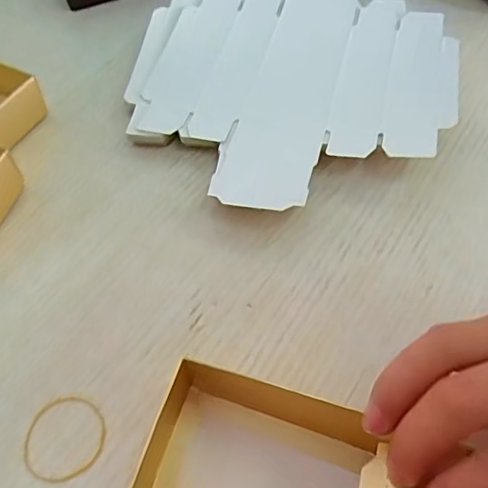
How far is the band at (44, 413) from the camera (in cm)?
22.2
